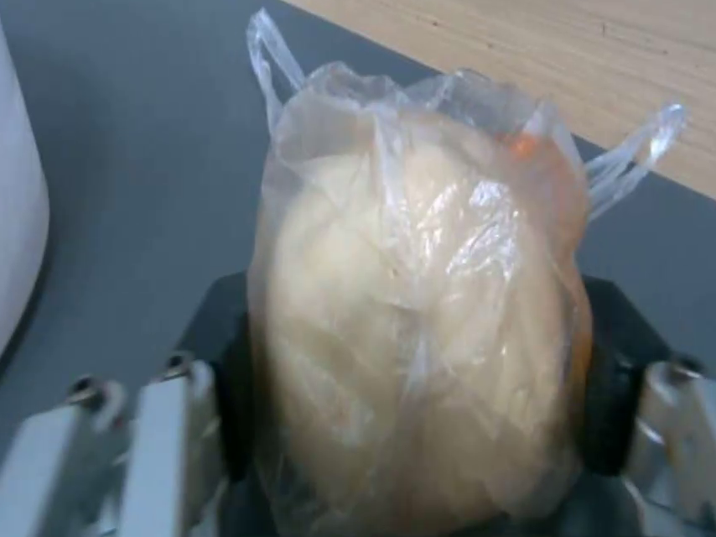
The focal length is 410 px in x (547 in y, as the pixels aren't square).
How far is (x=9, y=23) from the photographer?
220 mm

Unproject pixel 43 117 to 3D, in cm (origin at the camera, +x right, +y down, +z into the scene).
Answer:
(-13.6, -4.9, 17.9)

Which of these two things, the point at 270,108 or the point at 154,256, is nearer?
the point at 154,256

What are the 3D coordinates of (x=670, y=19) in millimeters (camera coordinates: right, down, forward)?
(204, -122, 259)

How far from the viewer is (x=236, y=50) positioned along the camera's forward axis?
0.218 meters

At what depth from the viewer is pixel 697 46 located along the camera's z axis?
0.786 feet

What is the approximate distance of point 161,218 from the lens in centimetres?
15.0

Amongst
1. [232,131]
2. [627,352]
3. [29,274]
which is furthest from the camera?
[232,131]

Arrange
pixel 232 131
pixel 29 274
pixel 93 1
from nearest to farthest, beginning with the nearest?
pixel 29 274
pixel 232 131
pixel 93 1

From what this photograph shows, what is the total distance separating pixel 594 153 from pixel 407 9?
13.7cm

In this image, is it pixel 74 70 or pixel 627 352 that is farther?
pixel 74 70

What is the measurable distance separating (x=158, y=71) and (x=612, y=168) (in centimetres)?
21.2

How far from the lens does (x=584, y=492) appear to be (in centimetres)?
9.9

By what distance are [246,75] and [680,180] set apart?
20.4 cm

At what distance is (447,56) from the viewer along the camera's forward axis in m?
0.225

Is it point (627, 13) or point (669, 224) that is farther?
point (627, 13)

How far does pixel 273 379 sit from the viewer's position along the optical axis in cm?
9.1

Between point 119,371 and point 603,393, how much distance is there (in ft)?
0.411

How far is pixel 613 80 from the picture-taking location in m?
0.214

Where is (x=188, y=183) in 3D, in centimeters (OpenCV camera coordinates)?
(-6.6, -2.5, 16.1)

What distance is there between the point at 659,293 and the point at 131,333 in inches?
6.81

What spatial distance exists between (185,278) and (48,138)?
0.091 m

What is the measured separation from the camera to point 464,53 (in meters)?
0.227
